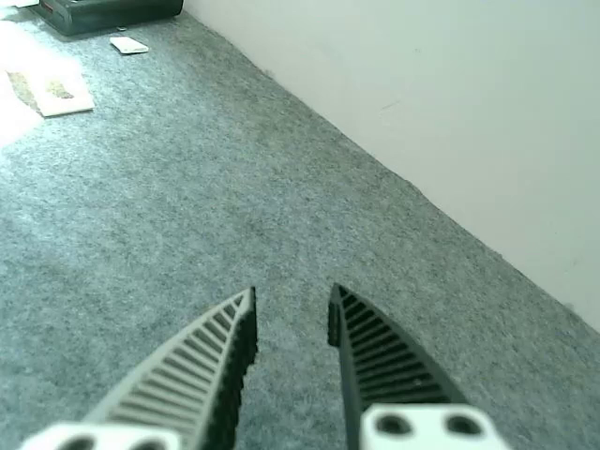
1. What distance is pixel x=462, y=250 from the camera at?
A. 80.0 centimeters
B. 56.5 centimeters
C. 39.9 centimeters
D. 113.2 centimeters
C.
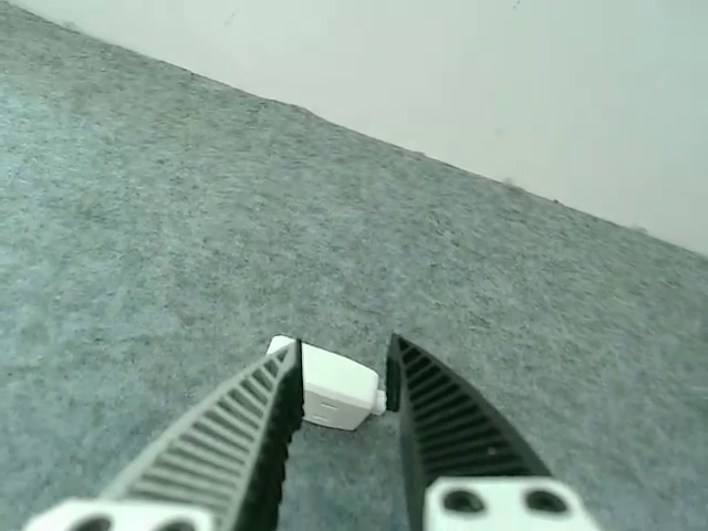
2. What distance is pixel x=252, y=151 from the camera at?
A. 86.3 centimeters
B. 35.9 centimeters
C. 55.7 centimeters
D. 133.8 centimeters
B.
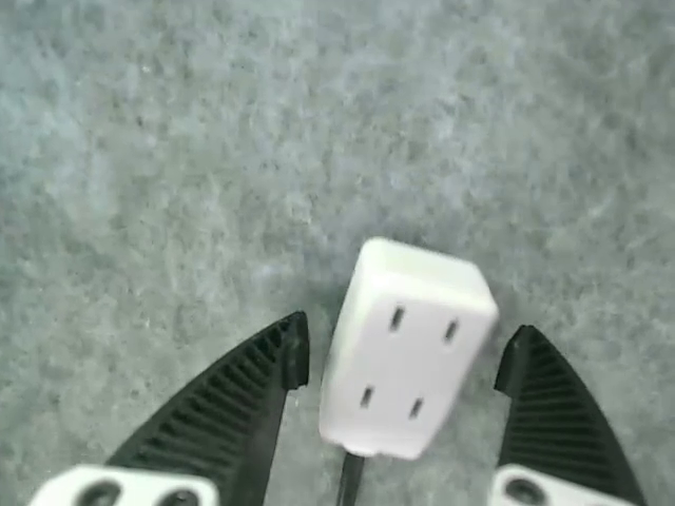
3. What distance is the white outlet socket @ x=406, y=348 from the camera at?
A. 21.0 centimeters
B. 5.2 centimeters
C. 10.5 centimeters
C.
